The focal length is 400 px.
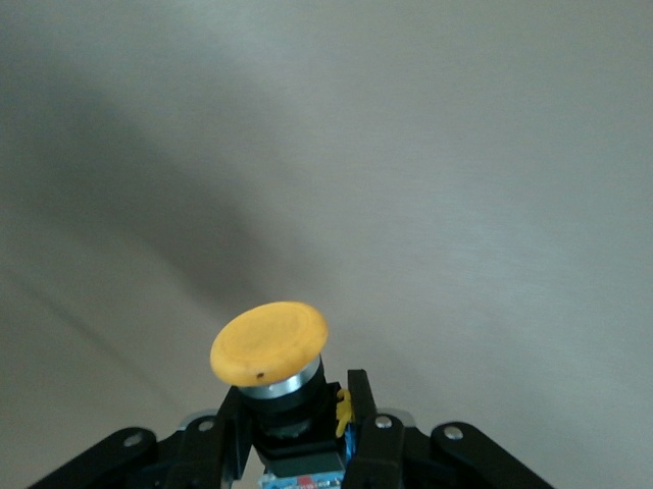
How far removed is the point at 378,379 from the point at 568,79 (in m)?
0.22

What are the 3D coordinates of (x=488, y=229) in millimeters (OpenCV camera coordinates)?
(100, -10, 249)

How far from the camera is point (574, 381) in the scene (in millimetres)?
267

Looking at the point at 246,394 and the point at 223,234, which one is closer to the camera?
the point at 246,394

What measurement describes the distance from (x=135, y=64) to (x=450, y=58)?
0.19m

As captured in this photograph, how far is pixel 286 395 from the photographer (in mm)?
125

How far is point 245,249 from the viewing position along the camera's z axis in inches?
9.94

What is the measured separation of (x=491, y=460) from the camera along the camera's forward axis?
0.318ft

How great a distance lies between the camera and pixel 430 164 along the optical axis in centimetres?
24.2

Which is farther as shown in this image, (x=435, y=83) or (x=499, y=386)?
(x=499, y=386)

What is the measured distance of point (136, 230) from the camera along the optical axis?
0.25 metres

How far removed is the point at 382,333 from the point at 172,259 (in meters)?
0.14

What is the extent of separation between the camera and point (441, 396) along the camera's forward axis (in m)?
0.27

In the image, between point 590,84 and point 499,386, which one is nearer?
point 590,84

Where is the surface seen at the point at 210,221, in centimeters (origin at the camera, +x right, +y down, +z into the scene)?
(-7.5, -1.6, 25.0)

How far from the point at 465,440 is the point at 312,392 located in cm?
4.9

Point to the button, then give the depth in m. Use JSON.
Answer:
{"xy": [268, 342], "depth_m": 0.128}

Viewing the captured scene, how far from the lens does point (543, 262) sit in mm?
252
